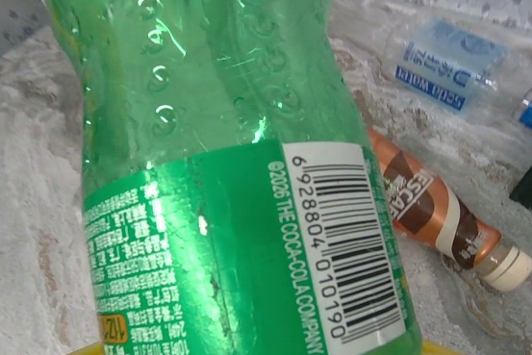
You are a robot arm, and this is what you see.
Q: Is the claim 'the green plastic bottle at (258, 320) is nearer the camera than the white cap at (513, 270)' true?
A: yes
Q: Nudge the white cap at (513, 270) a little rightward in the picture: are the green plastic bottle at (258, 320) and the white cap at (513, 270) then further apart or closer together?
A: further apart
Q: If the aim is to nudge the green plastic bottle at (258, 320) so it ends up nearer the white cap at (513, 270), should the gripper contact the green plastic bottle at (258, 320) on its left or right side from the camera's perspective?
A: left
